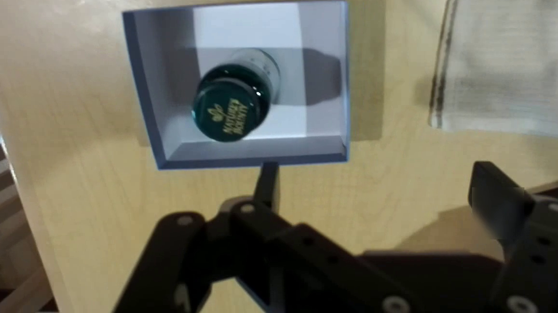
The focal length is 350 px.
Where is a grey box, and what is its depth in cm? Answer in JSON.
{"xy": [183, 39], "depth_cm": 29.9}
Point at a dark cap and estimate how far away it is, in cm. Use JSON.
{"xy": [225, 104], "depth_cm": 20.8}
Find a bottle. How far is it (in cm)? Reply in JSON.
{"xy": [238, 85], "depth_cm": 21.1}
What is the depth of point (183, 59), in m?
0.305
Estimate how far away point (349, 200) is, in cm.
36.3
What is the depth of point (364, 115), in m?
0.328
